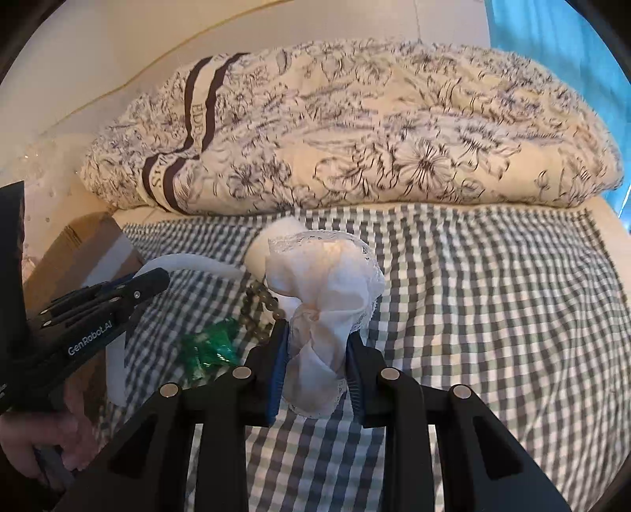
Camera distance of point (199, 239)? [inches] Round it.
15 inches
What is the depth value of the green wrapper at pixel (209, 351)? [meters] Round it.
0.21 meters
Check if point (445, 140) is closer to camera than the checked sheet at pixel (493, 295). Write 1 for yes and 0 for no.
0
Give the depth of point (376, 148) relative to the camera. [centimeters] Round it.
30 centimeters
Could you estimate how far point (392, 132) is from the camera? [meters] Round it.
0.31 meters
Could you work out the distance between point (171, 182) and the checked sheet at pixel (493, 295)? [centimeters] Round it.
54 centimeters
